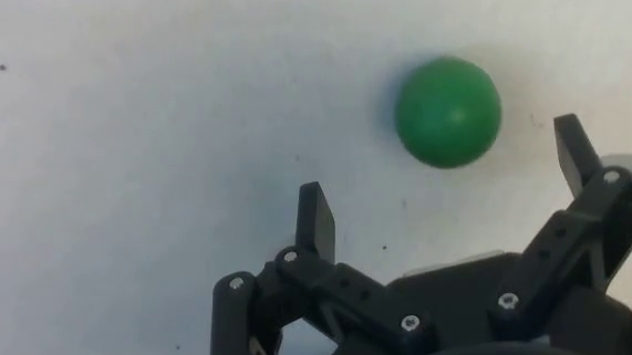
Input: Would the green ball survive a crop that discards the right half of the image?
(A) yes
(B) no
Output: (B)
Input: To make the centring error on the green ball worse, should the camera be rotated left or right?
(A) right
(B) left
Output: (B)
